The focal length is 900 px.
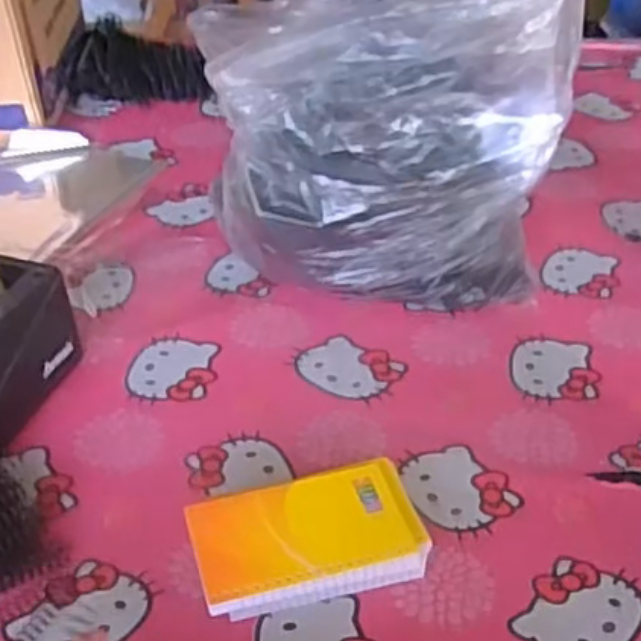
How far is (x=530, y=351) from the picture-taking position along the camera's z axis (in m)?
0.77

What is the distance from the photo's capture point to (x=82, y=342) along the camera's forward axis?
79.5cm

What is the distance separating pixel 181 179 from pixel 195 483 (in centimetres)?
47.1

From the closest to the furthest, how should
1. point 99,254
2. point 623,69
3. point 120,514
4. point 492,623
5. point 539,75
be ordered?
point 492,623 < point 120,514 < point 539,75 < point 99,254 < point 623,69

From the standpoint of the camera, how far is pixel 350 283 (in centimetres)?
79.4

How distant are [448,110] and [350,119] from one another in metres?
0.08

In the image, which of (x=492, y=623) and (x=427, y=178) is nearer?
(x=492, y=623)

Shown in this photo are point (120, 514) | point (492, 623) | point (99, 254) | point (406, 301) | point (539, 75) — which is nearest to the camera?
point (492, 623)

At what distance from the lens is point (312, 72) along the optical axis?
2.471ft

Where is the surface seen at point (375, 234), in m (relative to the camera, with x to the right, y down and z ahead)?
(0.047, -0.070, 0.769)

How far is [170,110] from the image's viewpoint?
3.859ft

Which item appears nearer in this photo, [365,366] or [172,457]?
[172,457]

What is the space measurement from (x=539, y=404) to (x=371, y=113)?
0.891 ft

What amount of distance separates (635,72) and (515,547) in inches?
34.16

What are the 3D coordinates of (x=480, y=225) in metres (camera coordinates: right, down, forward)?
(0.140, -0.081, 0.797)

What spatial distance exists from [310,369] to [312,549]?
0.24 metres

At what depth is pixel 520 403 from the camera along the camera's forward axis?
2.359ft

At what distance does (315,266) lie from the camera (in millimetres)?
782

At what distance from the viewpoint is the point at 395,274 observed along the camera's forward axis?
79.5 cm

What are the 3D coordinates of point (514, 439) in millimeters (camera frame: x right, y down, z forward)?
(150, 92, 682)

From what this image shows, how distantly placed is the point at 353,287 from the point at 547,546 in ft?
1.00

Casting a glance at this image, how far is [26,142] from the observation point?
107.8 cm
